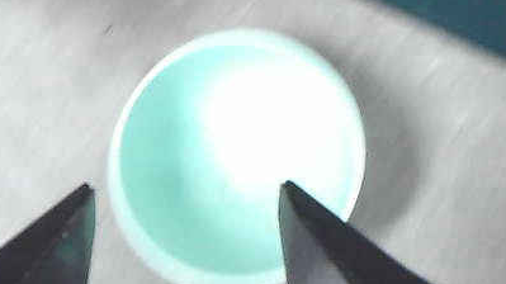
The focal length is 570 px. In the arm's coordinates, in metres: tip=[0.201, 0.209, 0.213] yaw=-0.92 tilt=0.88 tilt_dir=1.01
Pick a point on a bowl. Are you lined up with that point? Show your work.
Bowl: pixel (242, 113)
Where the gripper would land if it went straight down: (333, 274)
Gap right in the image ≈ -0.041 m
Gap up in the image ≈ 0.087 m
Image right, in the arm's axes = (cos(yaw), sin(yaw)) = (cos(-0.92), sin(-0.92)) = (0.606, -0.796)
Image up, in the arm's axes = (-sin(yaw), cos(yaw)) = (0.796, 0.606)
Move = gap right · image right + gap up · image up = -0.041 · (0.606, -0.796) + 0.087 · (0.796, 0.606) = (0.044, 0.085) m
New position = tip + move = (0.201, 0.209) + (0.044, 0.085) = (0.245, 0.294) m
Length of the move = √(0.044² + 0.085²) = 0.096 m
Lined up (within 0.02 m)? 0.096 ≥ 0.02, so no
